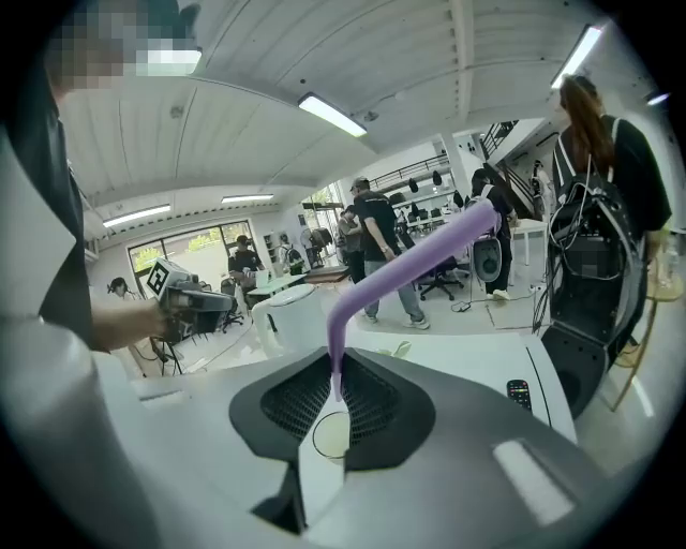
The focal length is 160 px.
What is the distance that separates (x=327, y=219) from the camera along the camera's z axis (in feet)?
17.501

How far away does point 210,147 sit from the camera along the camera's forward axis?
1536 millimetres

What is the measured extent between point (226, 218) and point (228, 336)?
340.7cm

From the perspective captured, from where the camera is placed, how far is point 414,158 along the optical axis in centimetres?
645.0

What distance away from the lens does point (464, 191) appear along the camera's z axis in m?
2.331

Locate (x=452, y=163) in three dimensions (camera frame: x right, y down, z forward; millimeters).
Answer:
(2092, -1981, 2301)

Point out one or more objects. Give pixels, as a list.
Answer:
- purple bendy straw (407, 268)

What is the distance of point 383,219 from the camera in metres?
1.414

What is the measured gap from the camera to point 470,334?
1.218 m

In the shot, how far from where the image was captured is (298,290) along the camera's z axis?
0.447 metres

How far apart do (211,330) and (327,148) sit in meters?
3.460

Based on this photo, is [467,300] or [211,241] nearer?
[467,300]

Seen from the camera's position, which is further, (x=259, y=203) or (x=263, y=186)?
(x=259, y=203)

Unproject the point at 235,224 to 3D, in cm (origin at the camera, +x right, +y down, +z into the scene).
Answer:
(-326.2, -146.2, 450.3)

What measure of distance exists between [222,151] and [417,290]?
3.618 metres

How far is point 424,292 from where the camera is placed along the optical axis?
6.719 ft

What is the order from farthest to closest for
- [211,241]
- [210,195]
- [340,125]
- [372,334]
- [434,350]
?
[211,241]
[210,195]
[340,125]
[372,334]
[434,350]

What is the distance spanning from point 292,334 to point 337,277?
386.4 centimetres
